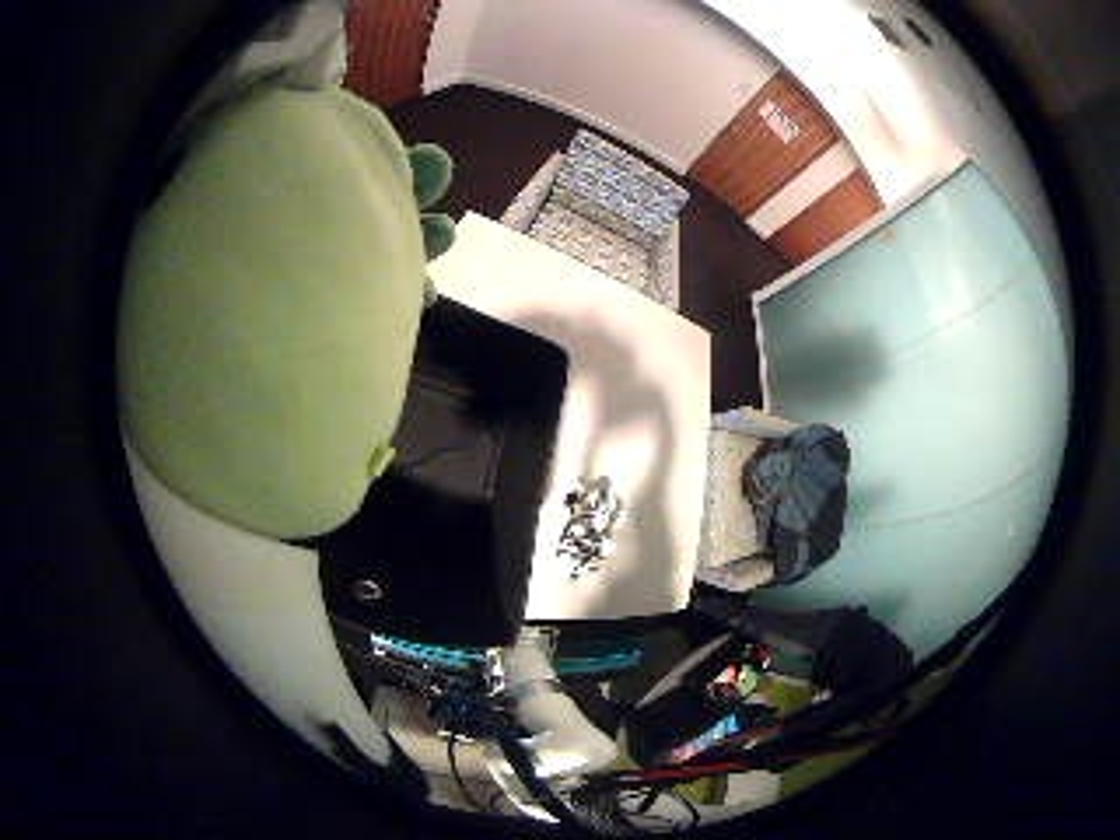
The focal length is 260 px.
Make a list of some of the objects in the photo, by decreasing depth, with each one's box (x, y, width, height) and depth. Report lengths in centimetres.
patterned armchair: [500, 130, 190, 178], 124.4 cm
patterned armchair: [696, 406, 98, 186], 91.8 cm

